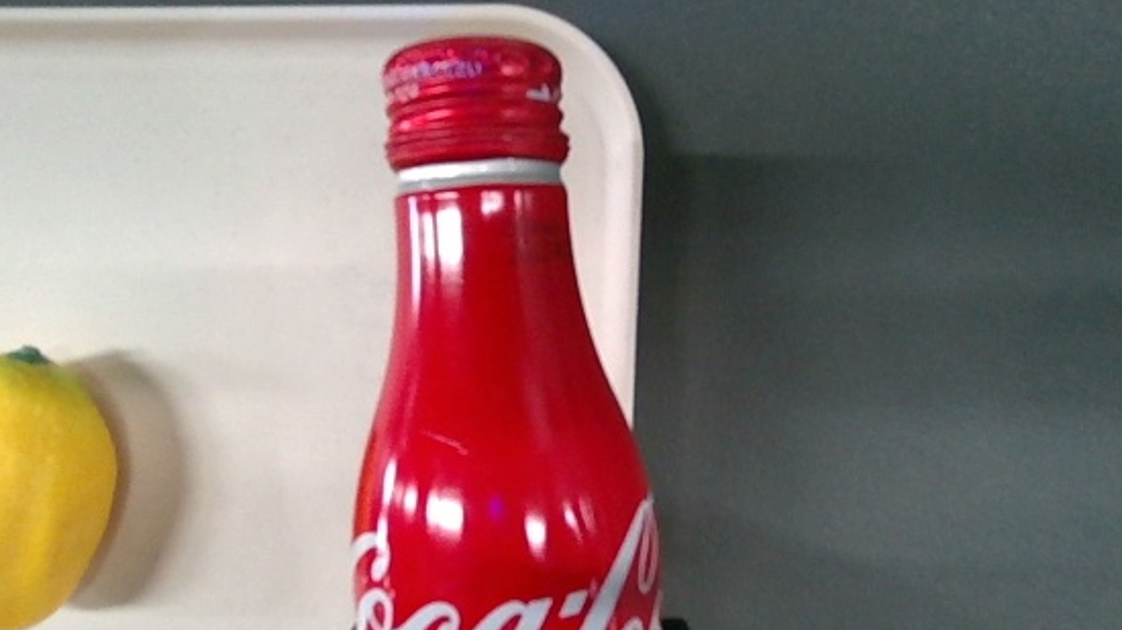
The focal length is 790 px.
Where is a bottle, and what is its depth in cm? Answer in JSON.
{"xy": [504, 529], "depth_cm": 10.9}
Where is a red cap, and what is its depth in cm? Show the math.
Pixel: (474, 98)
Endpoints: (388, 104), (560, 97)
Span in the image = √((560 - 388)² + (104 - 97)²) = 172 px
True span ≈ 2.5 cm
Distance from the camera = focal length × true span / span in the image = 790 × 2.5 / 172 = 11.5 cm
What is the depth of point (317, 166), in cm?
21.0
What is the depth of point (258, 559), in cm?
23.2
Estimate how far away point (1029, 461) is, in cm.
20.4
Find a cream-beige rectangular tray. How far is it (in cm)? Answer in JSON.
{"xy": [147, 192], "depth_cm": 21.6}
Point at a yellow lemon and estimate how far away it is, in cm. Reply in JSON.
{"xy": [7, 445], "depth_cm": 18.9}
